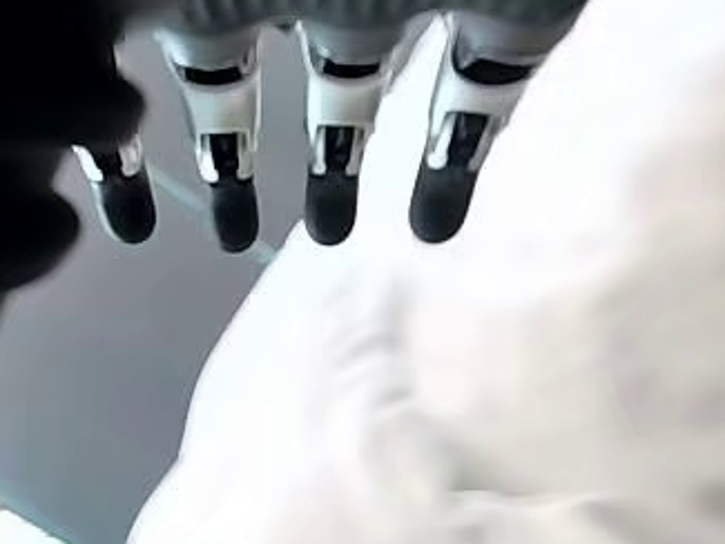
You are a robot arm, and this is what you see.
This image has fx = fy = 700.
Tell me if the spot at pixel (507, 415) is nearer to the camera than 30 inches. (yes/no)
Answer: Yes
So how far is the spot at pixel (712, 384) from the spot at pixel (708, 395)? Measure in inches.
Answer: Estimated: 0.2 inches.
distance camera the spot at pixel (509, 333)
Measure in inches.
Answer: 14.8 inches or so.
